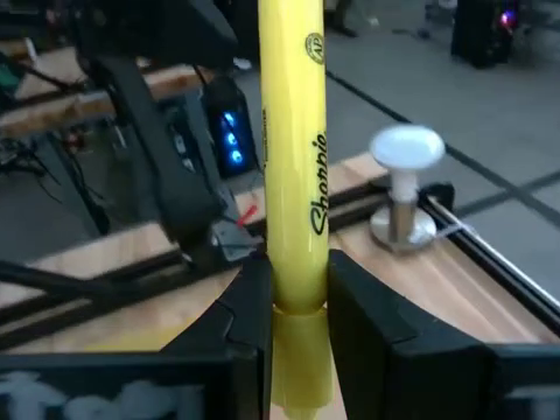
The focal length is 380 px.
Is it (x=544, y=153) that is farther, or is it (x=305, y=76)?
(x=544, y=153)

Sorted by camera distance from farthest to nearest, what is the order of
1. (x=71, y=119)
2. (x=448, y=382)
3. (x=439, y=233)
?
(x=71, y=119)
(x=439, y=233)
(x=448, y=382)

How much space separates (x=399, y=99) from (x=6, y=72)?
2.483 m

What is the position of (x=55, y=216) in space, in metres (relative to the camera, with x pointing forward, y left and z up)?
(2.255, 1.366, -0.039)

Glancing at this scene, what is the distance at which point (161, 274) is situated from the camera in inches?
23.49

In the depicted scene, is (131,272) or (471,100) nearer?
(131,272)

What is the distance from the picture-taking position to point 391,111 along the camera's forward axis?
277.5 cm

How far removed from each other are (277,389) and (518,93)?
10.546ft

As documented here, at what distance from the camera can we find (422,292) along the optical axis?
522 millimetres

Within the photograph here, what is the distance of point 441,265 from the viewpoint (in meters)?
0.554

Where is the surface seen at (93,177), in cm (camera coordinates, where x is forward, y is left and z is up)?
(243.1, 121.4, 20.9)

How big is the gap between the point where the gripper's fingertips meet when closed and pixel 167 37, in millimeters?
102

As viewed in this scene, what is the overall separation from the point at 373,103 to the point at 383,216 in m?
2.515

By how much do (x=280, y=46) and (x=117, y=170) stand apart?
2.594m

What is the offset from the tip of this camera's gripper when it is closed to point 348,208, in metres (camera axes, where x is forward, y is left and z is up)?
(0.555, -0.111, 0.021)

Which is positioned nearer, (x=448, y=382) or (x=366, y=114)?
(x=448, y=382)

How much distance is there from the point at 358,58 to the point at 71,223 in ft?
9.756

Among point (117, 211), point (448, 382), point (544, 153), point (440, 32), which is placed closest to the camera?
point (448, 382)

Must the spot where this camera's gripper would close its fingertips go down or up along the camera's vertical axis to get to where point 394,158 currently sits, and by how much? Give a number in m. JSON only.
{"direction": "up", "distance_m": 0.085}

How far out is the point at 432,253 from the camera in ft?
1.876

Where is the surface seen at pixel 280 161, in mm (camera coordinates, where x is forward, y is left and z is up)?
(96, 0, 12)

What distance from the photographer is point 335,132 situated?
2.652m

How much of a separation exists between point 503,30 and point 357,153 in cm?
169.7

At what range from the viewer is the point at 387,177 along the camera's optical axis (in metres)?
0.692

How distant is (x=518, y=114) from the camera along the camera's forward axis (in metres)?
2.479

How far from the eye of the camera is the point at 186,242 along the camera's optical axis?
0.549 metres

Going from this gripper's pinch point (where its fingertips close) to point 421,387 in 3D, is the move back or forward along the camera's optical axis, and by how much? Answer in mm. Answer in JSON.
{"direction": "back", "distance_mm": 58}
